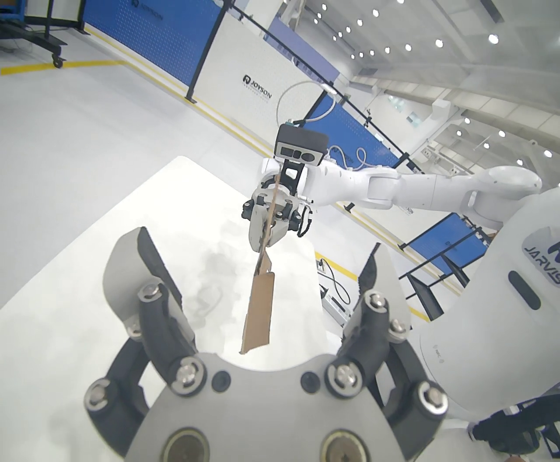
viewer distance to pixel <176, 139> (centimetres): 193.8
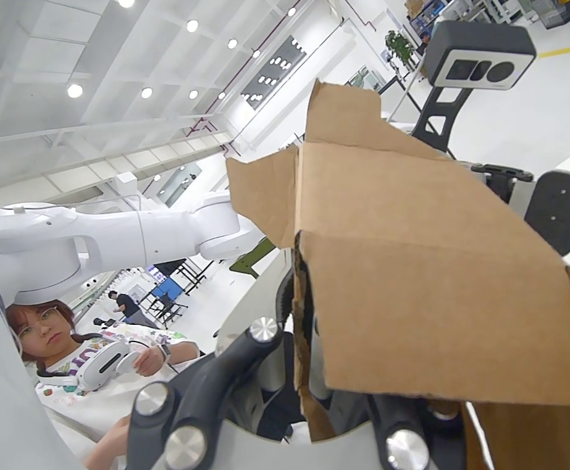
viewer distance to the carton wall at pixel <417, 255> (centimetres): 7.4
